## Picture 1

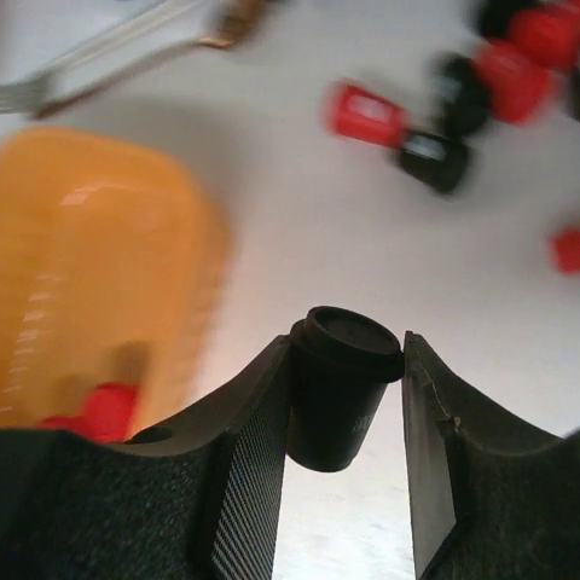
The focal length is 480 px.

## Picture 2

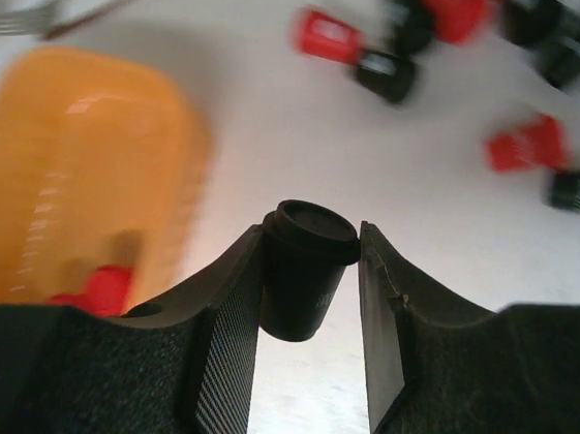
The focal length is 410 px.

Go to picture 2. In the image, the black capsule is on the right.
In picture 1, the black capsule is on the right.
